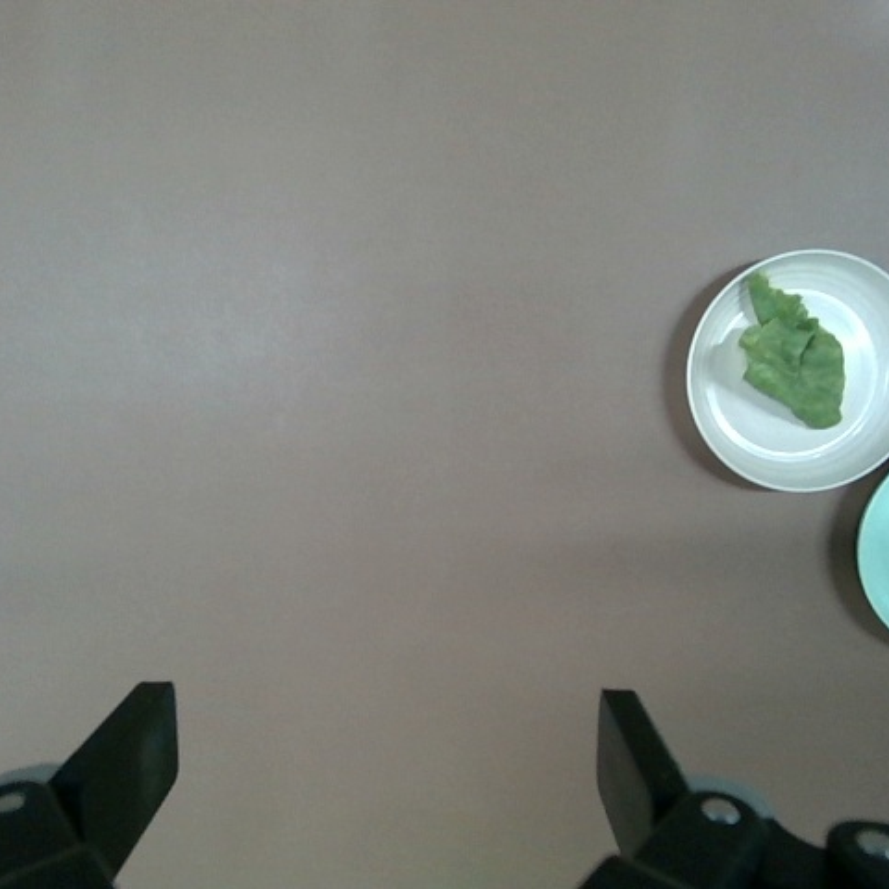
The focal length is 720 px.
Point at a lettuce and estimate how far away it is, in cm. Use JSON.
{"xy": [797, 356], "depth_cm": 58.1}
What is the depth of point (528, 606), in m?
0.637
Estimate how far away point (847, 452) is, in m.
0.599
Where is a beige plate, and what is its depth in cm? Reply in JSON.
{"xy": [732, 408], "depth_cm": 60.3}
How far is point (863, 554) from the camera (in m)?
0.608
